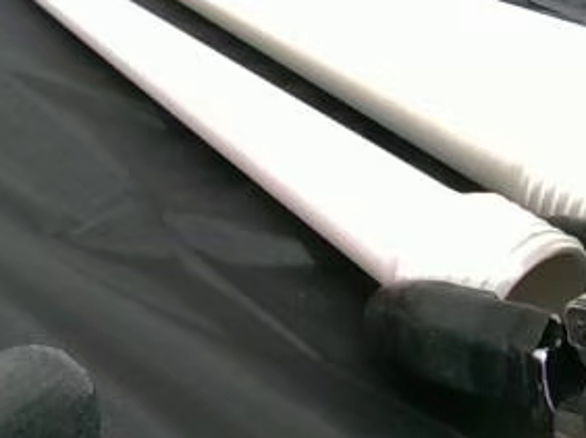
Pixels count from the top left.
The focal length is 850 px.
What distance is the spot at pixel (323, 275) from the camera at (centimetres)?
The z-distance from the camera to the spot at pixel (323, 275) is 27.2 cm.
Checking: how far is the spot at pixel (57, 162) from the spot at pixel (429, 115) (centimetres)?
Measured point to point, the spot at pixel (57, 162) and the spot at pixel (429, 115) are 14.0 cm apart.
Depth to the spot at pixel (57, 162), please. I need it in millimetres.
The distance from the camera to the spot at pixel (57, 162) is 321 mm.
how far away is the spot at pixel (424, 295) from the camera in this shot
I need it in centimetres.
Relative to the camera, the spot at pixel (424, 295) sits at a depth of 21.3 cm.
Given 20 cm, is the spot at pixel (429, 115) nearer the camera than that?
no
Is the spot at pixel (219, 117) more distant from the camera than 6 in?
yes
